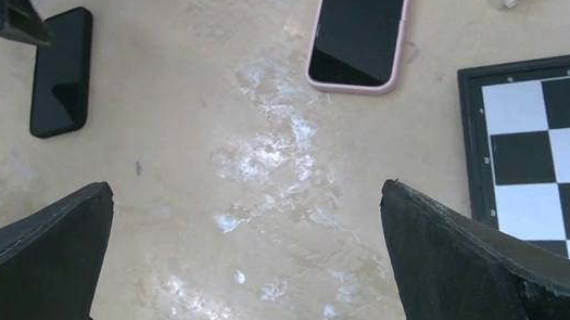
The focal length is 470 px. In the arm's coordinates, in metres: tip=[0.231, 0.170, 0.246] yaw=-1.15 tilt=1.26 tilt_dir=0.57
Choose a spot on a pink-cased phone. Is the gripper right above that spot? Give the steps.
Pink-cased phone: pixel (329, 87)
Going straight down, the gripper lands at: (377, 286)
Offset right in the picture ≈ -0.017 m
Offset up in the picture ≈ 0.157 m
Picture right, in the arm's axes = (cos(yaw), sin(yaw)) = (cos(-1.15), sin(-1.15)) = (0.408, -0.913)
Picture up, in the arm's axes = (-sin(yaw), cos(yaw)) = (0.913, 0.408)
Move = offset right * picture right + offset up * picture up = -0.017 * (0.408, -0.913) + 0.157 * (0.913, 0.408) = (0.136, 0.080) m
New position = tip + move = (0.231, 0.170) + (0.136, 0.080) = (0.367, 0.250) m
Length of the move = sqrt(0.136^2 + 0.080^2) = 0.158 m
Lined up (within 0.02 m)? 0.158 >= 0.02, so no
